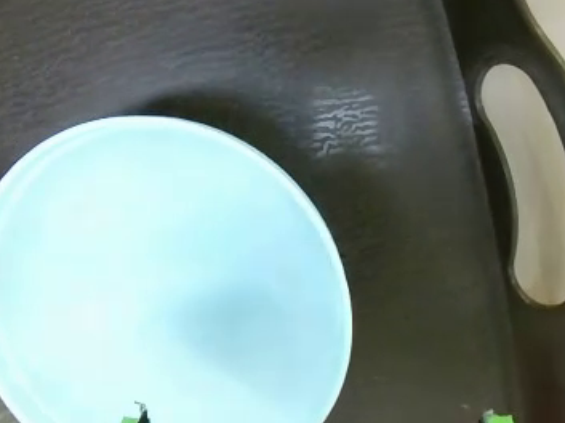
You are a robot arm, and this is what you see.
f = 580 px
Measured from the camera, the farther of the surface at (29, 52) and the surface at (28, 225) is the surface at (29, 52).
Measured from the camera, the farther of the surface at (362, 322) and the surface at (8, 391) is the surface at (362, 322).
From where the picture was taken, the surface at (472, 111) is about 187 mm away.
The camera is separated from the surface at (500, 388) by 211 mm.
The camera sees the surface at (327, 148) at a depth of 192 mm.
